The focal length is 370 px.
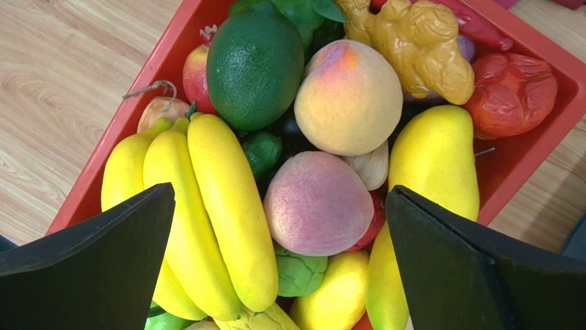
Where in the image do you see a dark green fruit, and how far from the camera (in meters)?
(255, 65), 0.226 meters

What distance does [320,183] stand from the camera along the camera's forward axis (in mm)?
244

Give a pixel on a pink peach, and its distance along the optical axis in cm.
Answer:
[316,201], 24.1 cm

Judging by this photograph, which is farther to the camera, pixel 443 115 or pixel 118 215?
pixel 443 115

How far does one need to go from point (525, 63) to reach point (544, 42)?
2.1 centimetres

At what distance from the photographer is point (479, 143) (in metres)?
0.312

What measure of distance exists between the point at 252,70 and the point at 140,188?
11.0 centimetres

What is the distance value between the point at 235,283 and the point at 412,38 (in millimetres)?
207

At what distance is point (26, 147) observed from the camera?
0.393 m

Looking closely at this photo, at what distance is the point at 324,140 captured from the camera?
25.2cm

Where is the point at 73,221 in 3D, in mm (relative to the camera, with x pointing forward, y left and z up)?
(321, 198, -51)

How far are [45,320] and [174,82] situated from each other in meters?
0.262

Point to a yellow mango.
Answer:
[435,157]

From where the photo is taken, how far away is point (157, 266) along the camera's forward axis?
0.131 m

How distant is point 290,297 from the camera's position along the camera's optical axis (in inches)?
13.56

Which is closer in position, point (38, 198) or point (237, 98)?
point (237, 98)

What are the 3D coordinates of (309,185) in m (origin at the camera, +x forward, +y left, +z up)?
(0.244, -0.011, -0.013)

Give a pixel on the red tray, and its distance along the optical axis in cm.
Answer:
(574, 81), 26.1 cm

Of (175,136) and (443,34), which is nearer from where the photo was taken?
(443,34)

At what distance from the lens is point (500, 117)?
252 mm

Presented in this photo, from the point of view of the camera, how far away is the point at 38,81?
378 millimetres
